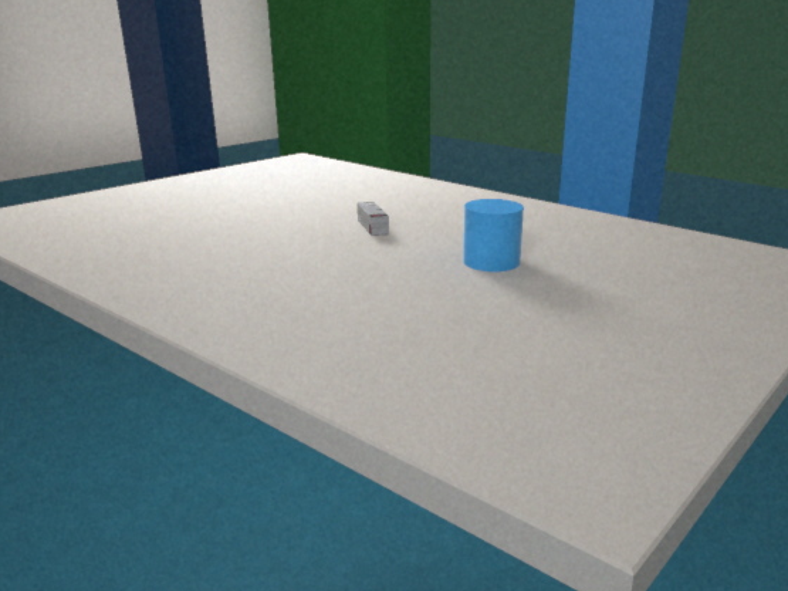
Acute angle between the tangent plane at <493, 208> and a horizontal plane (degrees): 1°
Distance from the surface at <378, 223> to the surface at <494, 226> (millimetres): 172 mm
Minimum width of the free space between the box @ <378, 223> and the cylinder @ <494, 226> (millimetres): 115 mm
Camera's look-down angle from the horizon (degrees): 22°
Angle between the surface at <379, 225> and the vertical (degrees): 0°
